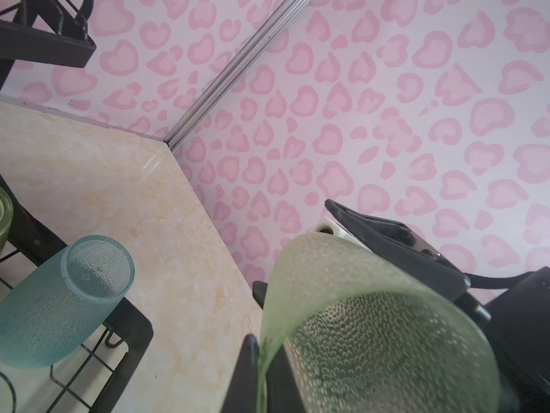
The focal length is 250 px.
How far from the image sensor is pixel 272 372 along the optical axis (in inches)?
2.88

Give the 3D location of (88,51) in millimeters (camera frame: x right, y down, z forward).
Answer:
(-132, -103, 168)

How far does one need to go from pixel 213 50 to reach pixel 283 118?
22.1cm

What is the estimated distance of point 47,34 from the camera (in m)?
0.137

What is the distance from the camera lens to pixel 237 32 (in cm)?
57.6

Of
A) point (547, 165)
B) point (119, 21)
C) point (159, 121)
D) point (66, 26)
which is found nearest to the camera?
point (66, 26)

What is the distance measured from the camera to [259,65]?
647 mm

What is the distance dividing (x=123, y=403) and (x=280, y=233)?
45.6cm

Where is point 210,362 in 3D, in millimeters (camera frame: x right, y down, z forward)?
(-107, 241, 403)

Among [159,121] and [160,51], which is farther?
[159,121]

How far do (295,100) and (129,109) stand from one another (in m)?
0.397

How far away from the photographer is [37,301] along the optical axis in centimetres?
18.1

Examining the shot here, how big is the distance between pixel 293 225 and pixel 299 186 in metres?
0.097

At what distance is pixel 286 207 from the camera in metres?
0.654

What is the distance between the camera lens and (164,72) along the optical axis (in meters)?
0.541

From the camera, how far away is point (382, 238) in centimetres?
13.9

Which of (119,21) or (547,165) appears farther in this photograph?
(547,165)

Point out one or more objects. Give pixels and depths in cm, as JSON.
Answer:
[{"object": "teal cup", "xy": [58, 305], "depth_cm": 17.9}]
